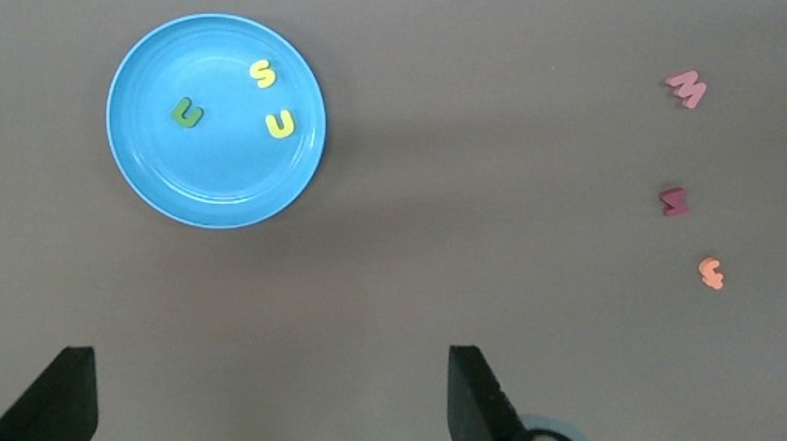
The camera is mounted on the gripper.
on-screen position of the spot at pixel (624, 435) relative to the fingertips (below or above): below
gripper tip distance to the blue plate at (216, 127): 41 centimetres
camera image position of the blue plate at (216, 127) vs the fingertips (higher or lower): higher
